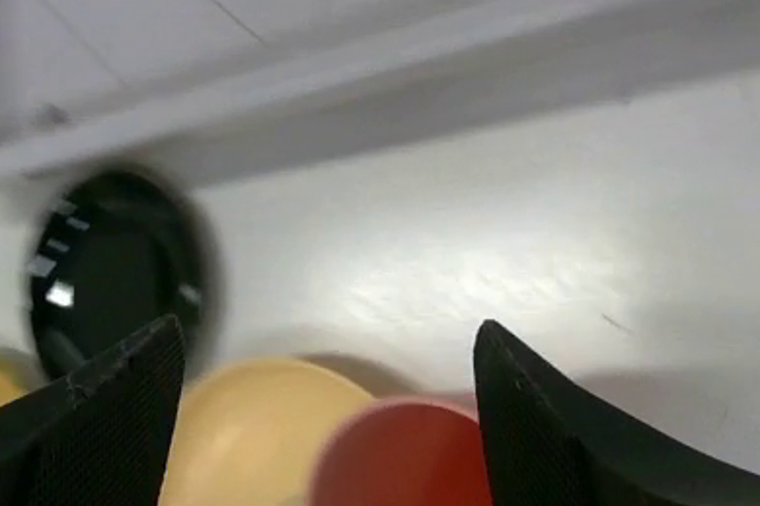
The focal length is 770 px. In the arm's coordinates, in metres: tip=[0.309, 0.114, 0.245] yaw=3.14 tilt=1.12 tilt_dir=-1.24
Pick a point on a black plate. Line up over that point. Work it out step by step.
Black plate: at (115, 263)
Where the gripper would land: (625, 343)
Error right in the picture ~ -0.301 m
Error up in the picture ~ 0.051 m
Picture right, in the arm's axes = (cos(yaw), sin(yaw)) = (cos(3.14), sin(3.14)) = (-1.000, 0.002)
Picture up, in the arm's axes = (-sin(yaw), cos(yaw)) = (-0.002, -1.000)
Move = error right * picture right + error up * picture up = -0.301 * (-1.000, 0.002) + 0.051 * (-0.002, -1.000) = (0.301, -0.052) m
Target = tip + move = (0.309, 0.114) + (0.301, -0.052) = (0.610, 0.062) m
Distance to move = sqrt(0.301**2 + (-0.052)**2) = 0.305 m
Lined up to begin with (within 0.02 m)? 0.305 >= 0.02, so no
